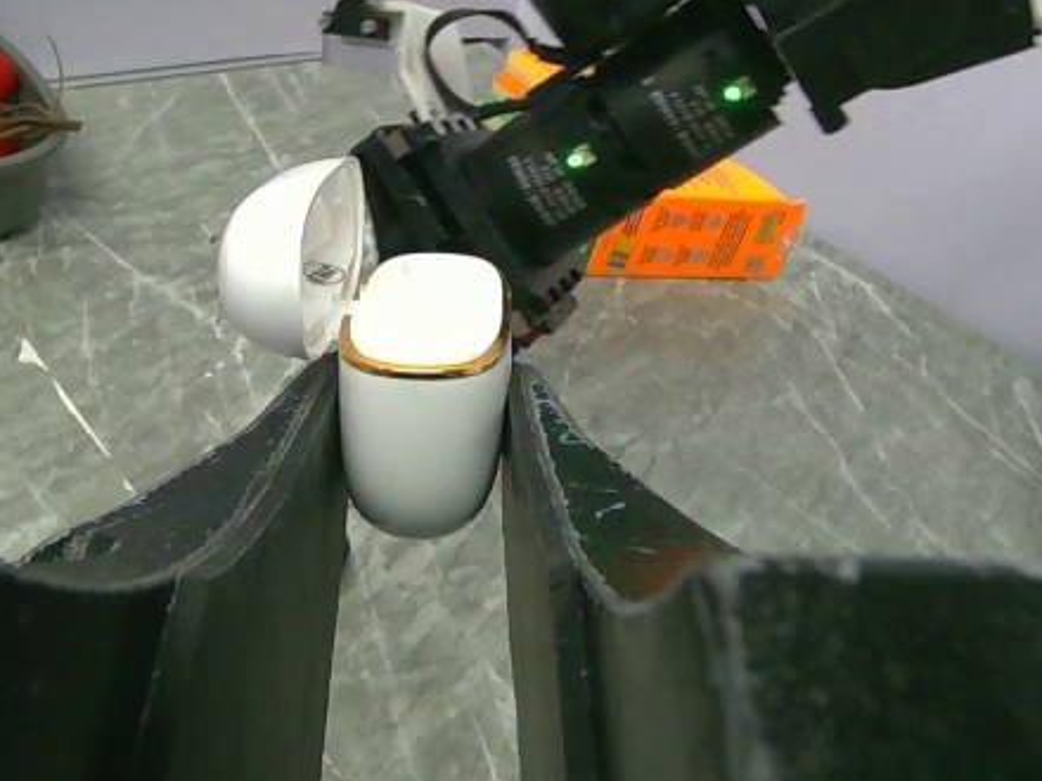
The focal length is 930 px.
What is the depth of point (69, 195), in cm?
60.4
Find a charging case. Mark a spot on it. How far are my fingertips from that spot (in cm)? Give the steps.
Where the fingertips would meet: at (433, 379), depth ~ 14.9 cm
Charging case: at (422, 334), depth ~ 12.0 cm
Ahead = object depth - fingertip depth = 12.0 - 14.9 = -2.9 cm
Right of the fingertips ~ 0.0 cm
Down from the fingertips ~ -0.9 cm
Straight-line distance = sqrt(ahead**2 + right**2 + down**2) = sqrt((-2.9)**2 + 0.0**2 + (-0.9)**2) = 3.0 cm
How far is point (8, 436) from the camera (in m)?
0.43
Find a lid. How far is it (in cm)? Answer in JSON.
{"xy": [292, 240], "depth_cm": 11.6}
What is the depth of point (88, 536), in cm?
7.9
